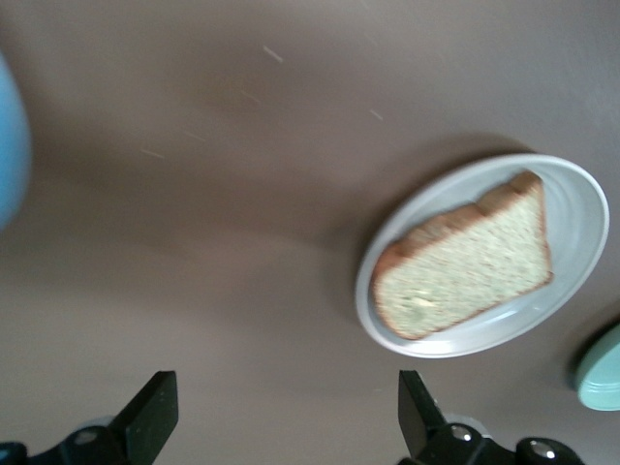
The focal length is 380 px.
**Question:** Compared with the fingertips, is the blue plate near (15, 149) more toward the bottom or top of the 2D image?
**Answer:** Top

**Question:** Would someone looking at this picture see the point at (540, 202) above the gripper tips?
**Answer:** Yes

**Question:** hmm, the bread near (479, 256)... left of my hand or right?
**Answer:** Right

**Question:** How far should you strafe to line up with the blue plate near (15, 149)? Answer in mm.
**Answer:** Left: 137 mm

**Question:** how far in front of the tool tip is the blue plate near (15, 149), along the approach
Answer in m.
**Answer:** About 0.029 m

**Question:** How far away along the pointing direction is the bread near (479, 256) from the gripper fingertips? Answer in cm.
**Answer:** About 14.1 cm

